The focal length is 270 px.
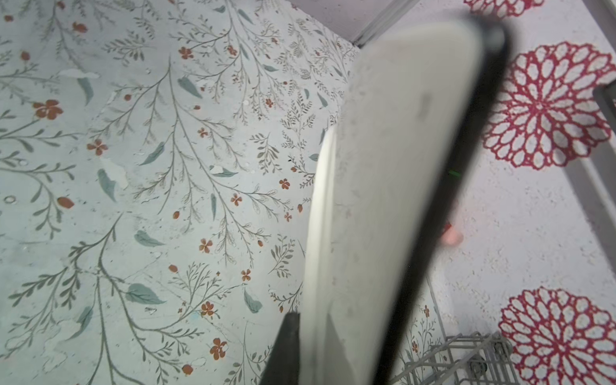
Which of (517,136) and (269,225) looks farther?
(517,136)

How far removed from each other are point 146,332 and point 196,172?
15.1cm

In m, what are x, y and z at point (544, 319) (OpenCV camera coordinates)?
(0.399, 0.200, 0.444)

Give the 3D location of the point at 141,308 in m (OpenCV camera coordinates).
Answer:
(-0.143, 0.093, 0.242)

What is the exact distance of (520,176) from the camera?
0.472 metres

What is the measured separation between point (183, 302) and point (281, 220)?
143 millimetres

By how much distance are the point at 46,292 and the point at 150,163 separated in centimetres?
12.5

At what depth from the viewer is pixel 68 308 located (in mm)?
215

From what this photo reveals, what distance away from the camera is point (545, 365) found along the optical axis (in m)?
0.441

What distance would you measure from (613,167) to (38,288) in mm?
693

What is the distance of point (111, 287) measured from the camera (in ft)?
0.767

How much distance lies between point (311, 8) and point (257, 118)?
1.424 ft

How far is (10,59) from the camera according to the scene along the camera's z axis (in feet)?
0.777

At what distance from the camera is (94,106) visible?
266mm

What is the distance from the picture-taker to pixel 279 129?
0.415 m

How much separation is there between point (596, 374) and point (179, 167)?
649mm

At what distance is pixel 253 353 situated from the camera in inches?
11.42

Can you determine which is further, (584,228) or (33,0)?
(584,228)

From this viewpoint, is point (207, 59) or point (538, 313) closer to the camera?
point (207, 59)

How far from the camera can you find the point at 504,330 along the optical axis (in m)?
0.488

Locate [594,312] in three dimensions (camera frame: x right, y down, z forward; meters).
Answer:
(0.439, 0.171, 0.398)

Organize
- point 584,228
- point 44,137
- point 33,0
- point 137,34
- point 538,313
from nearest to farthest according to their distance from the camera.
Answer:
point 44,137 → point 33,0 → point 137,34 → point 584,228 → point 538,313

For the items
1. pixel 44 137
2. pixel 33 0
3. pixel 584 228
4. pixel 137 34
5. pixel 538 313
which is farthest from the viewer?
pixel 538 313
